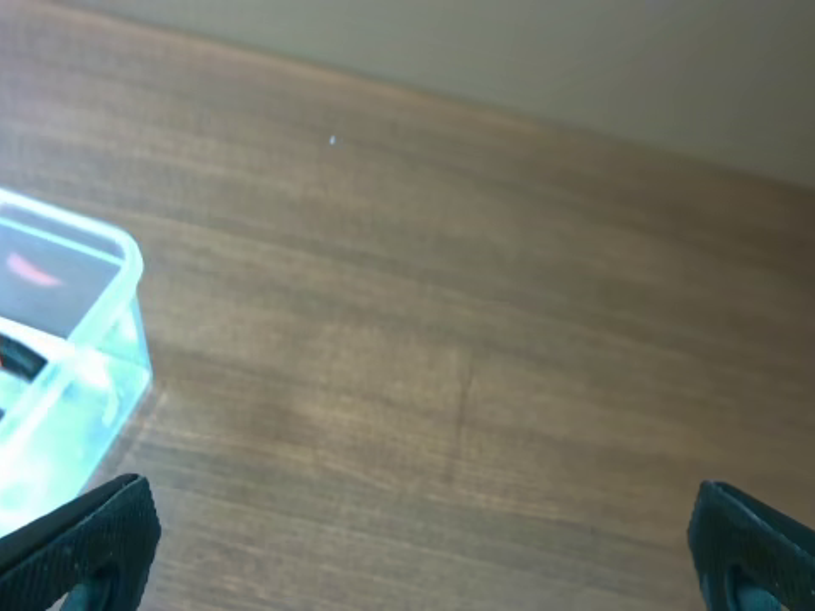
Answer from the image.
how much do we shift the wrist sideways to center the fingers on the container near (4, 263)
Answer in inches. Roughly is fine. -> It comes to 8 inches to the left.
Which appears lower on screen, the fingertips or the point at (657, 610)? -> The point at (657, 610) is lower in the image.
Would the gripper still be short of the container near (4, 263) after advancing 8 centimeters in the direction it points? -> yes
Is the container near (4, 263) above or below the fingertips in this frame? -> In the frame, the container near (4, 263) is above the fingertips.
